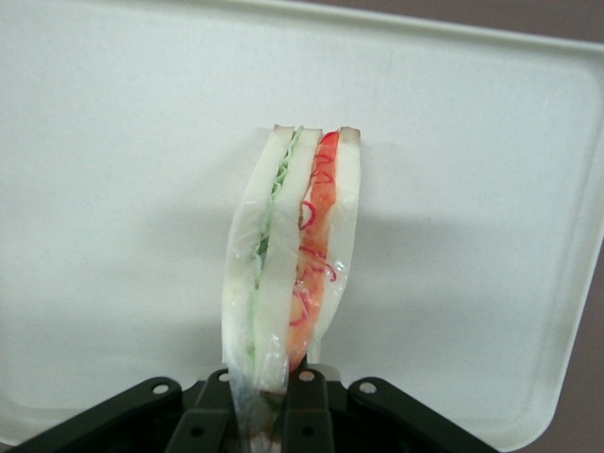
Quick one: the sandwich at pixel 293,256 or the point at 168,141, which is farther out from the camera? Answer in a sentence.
My answer is the point at 168,141.
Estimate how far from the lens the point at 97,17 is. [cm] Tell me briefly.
Depth: 18.6 cm.
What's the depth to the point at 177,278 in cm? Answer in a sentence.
It's roughly 21.9 cm from the lens.
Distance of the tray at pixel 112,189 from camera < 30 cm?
Yes
